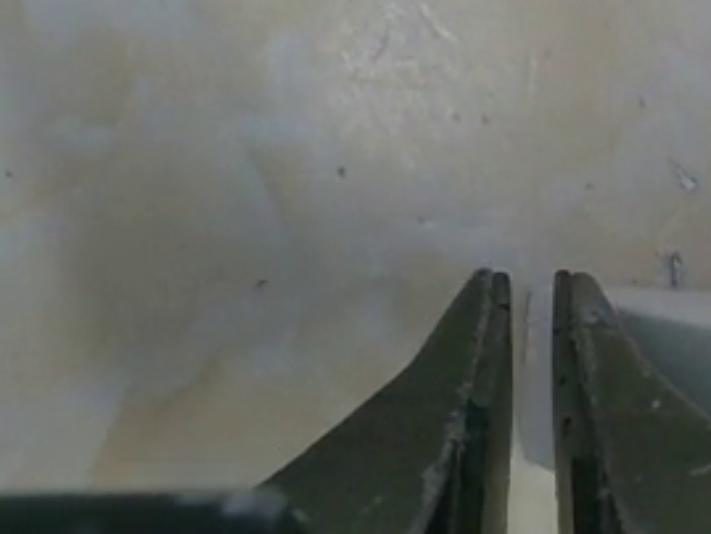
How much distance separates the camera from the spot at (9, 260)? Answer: 5.6 in
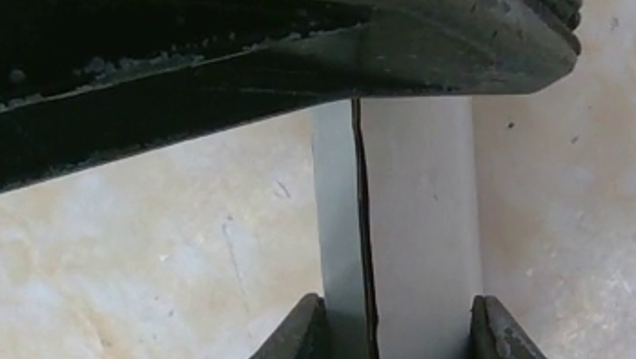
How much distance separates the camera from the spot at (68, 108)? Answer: 3.6 in
